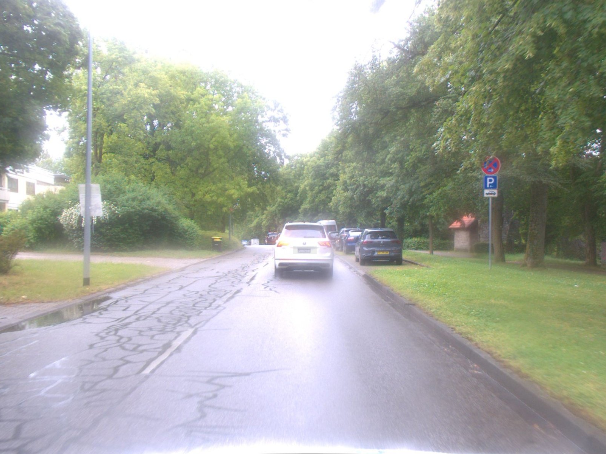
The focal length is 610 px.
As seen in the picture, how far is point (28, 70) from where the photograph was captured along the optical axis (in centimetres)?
1814

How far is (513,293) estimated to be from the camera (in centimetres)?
1366

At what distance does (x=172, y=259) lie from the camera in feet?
99.2

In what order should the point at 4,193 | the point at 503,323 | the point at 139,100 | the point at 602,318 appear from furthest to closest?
the point at 4,193 > the point at 139,100 > the point at 602,318 > the point at 503,323

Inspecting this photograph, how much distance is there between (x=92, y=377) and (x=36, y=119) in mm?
10344

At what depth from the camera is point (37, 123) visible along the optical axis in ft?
53.8

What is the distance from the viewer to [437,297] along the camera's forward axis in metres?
11.7

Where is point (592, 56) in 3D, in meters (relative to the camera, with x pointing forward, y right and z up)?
(7.37, 3.51, 1.98)

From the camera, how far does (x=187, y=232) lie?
37983 mm

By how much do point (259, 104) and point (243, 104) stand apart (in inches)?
46.1

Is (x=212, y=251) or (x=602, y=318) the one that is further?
(x=212, y=251)

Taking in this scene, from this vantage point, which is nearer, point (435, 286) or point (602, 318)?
point (602, 318)

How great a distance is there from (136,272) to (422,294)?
11.8m

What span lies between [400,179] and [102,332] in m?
34.4

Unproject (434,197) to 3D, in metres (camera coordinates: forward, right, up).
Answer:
(35.00, 7.53, 1.62)

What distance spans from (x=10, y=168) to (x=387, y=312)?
11.0m

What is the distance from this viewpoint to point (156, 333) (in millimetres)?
8972

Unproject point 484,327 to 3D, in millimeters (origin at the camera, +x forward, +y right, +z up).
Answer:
(8188, 2431, -1291)

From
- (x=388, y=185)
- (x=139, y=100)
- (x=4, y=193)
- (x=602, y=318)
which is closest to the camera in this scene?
(x=602, y=318)

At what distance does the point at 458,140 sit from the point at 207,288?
7965 mm

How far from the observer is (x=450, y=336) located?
835 cm

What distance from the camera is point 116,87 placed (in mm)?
37379

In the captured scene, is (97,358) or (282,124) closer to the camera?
(97,358)
